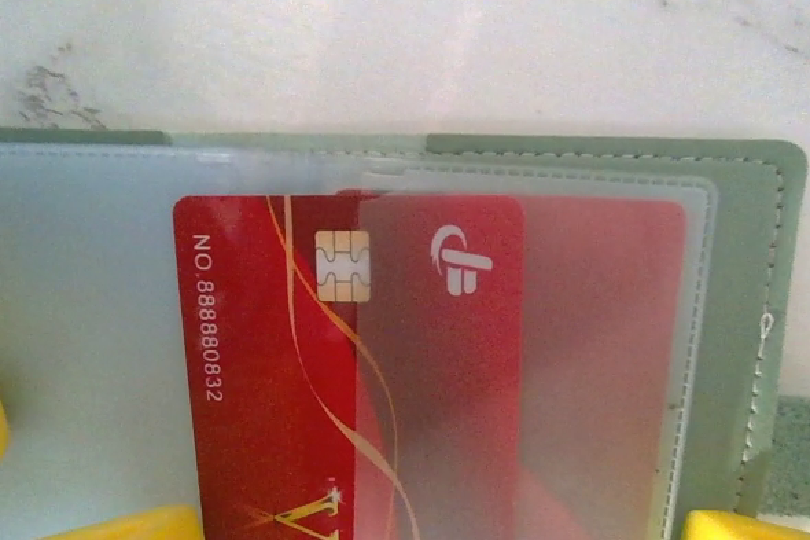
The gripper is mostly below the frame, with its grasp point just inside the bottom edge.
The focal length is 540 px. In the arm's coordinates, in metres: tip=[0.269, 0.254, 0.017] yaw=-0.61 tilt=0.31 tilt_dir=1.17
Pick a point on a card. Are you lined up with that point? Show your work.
Card: pixel (352, 322)
Spot straight below the gripper: (442, 536)
Error right in the image ≈ -0.014 m
Error up in the image ≈ 0.038 m
Image right, in the arm's axes = (cos(yaw), sin(yaw)) = (cos(-0.61), sin(-0.61)) = (0.820, -0.573)
Image up, in the arm's axes = (-sin(yaw), cos(yaw)) = (0.573, 0.820)
Move = error right * image right + error up * image up = -0.014 * (0.820, -0.573) + 0.038 * (0.573, 0.820) = (0.010, 0.039) m
Goal = tip + move = (0.269, 0.254) + (0.010, 0.039) = (0.279, 0.293) m
Length of the move = sqrt(0.010^2 + 0.039^2) = 0.040 m
Lined up (within 0.02 m)? 0.040 >= 0.02, so no
